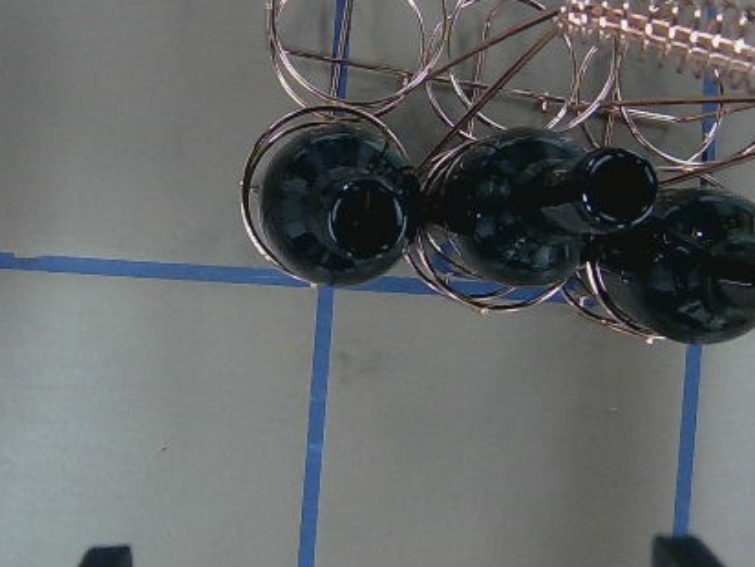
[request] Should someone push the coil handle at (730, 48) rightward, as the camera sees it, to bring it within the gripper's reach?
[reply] no
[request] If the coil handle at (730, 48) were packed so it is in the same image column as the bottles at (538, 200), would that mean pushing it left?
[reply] yes
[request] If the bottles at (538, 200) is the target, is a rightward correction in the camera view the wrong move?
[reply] no
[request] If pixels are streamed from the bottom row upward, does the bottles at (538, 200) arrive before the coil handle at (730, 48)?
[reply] yes
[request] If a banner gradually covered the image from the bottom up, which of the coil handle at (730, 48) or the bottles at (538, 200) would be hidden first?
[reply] the bottles
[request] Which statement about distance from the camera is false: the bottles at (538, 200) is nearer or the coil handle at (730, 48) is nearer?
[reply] the bottles is nearer
